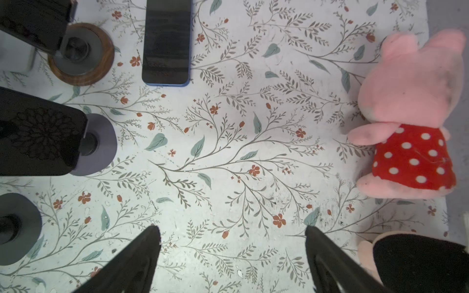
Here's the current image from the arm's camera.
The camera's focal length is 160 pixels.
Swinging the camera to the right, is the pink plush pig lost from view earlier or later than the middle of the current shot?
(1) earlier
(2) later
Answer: 2
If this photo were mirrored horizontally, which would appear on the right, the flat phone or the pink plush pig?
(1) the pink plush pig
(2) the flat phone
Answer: 2
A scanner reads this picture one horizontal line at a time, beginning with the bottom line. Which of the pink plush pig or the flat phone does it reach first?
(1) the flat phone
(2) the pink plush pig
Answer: 2
